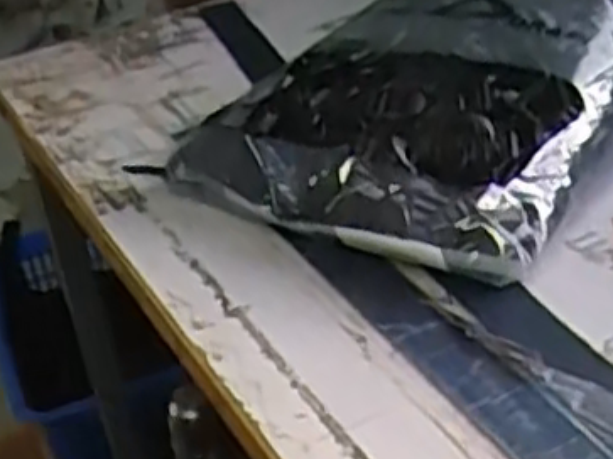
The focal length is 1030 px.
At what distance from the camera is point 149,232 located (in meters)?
0.696

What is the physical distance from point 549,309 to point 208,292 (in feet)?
0.658

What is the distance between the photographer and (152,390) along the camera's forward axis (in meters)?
1.162

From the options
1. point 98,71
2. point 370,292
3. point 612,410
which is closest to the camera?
point 612,410

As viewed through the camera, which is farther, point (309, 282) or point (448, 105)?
point (448, 105)

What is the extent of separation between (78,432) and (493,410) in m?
0.811

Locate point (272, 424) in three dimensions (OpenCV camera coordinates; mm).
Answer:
(-17, 97, 515)

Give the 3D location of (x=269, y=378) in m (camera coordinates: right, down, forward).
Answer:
(-0.019, 0.078, 0.540)

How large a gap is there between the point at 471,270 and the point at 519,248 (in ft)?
0.106

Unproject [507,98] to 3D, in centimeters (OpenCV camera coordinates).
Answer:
(13.3, -8.7, 67.6)

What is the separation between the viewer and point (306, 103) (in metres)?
0.704

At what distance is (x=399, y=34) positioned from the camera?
30.78 inches

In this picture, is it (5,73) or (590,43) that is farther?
(5,73)

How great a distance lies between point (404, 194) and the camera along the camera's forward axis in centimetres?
59.2

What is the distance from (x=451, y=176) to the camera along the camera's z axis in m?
0.613

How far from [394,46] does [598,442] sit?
38.5cm

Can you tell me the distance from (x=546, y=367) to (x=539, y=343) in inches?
0.73

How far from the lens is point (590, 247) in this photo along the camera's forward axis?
608 millimetres

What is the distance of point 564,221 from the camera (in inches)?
23.96

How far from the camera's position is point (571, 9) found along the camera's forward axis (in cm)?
77.6

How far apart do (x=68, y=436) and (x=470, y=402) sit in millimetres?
807

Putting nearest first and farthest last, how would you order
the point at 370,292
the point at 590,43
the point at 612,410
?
the point at 612,410, the point at 370,292, the point at 590,43

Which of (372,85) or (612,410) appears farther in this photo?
(372,85)
